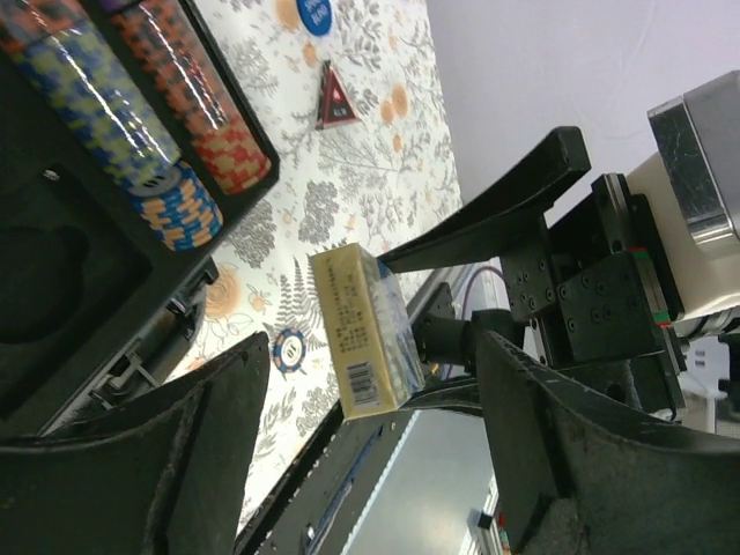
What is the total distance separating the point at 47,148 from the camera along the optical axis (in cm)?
19.3

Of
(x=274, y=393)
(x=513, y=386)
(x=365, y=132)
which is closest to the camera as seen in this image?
(x=513, y=386)

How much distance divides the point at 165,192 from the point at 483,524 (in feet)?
2.897

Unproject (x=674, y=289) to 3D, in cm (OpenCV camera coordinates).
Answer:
(10.5, 0.4, 15.8)

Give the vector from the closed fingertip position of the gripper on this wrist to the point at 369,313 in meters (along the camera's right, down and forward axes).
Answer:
(-0.001, -0.006, 0.022)

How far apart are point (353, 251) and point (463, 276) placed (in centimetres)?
61.4

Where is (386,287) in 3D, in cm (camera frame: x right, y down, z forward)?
(0.5, 0.4, 21.3)

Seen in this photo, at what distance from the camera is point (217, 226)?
0.831ft

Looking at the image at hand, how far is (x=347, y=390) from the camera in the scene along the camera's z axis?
6.65 inches

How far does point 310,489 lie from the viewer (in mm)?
432

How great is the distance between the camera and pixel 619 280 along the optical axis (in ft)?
0.551

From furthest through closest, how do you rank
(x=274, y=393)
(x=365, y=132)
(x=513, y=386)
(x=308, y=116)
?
(x=365, y=132), (x=308, y=116), (x=274, y=393), (x=513, y=386)

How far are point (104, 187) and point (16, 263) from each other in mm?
49

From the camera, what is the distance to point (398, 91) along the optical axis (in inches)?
22.10

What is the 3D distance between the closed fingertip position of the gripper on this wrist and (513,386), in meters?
0.059

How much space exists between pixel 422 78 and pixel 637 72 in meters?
0.290

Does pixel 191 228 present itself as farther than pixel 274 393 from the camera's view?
No

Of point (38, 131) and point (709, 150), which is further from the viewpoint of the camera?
point (38, 131)

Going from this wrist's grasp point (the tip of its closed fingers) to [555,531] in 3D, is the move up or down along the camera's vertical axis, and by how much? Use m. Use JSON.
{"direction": "down", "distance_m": 0.024}

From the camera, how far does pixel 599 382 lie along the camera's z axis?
161 mm

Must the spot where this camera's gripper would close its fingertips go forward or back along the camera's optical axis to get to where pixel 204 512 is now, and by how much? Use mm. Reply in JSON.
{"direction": "back", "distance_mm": 63}

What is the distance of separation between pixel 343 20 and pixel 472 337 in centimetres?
38.7

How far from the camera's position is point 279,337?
0.393 meters

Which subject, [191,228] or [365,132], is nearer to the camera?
[191,228]

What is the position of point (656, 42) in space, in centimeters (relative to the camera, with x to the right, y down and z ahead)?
(36.1, -30.6, 57.9)

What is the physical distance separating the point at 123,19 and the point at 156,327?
0.546 feet

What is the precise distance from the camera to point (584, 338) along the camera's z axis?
0.190 m
